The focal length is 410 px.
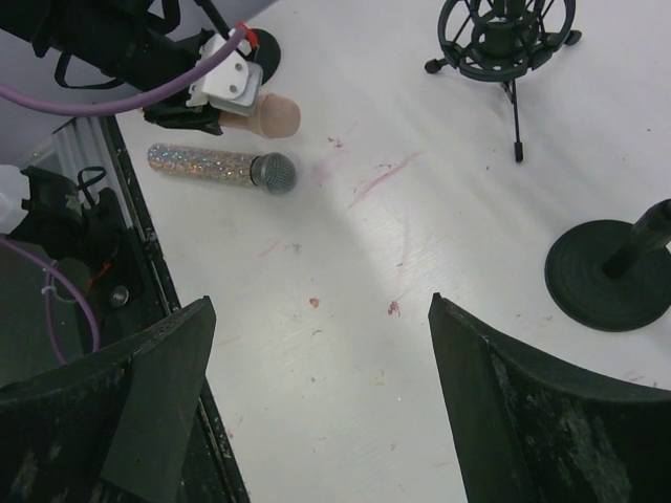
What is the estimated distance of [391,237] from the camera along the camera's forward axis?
477 millimetres

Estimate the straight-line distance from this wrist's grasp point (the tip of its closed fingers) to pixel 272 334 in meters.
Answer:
0.35

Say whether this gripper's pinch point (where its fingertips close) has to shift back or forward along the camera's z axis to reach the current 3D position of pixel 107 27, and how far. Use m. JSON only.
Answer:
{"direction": "forward", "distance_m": 0.173}

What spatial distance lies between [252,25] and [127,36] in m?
0.39

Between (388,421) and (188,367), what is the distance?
335 millimetres

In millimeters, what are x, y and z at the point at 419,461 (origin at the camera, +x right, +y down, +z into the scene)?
(78, 200, 393)

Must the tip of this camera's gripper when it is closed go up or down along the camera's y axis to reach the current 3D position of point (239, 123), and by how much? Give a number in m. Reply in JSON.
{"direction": "up", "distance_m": 0.148}

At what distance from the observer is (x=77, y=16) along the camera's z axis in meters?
0.31

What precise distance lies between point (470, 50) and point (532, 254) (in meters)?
0.21

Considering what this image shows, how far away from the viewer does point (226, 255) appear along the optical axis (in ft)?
1.76

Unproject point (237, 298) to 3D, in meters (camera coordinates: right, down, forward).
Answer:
(-0.125, 0.055, 0.510)

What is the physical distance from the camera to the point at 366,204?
0.50 metres

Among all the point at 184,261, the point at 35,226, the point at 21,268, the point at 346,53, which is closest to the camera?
the point at 35,226

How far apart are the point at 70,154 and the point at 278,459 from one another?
1.999ft

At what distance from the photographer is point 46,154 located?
2.339 feet

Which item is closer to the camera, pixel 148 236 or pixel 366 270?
pixel 366 270

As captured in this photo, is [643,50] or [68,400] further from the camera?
[643,50]

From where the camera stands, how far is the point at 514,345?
9.7 centimetres

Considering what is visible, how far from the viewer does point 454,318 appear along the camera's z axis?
0.12 metres

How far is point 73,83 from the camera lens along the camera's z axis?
0.68 m

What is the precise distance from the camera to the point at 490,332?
10.7 centimetres

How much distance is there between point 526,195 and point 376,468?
0.33 m

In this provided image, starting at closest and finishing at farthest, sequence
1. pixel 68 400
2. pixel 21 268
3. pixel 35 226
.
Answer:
pixel 68 400 < pixel 35 226 < pixel 21 268

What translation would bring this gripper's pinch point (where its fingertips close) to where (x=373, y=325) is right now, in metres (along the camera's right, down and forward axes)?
(0.045, 0.059, 0.301)

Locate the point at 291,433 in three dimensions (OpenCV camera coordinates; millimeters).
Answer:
(-50, 192, 438)

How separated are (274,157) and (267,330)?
0.21 metres
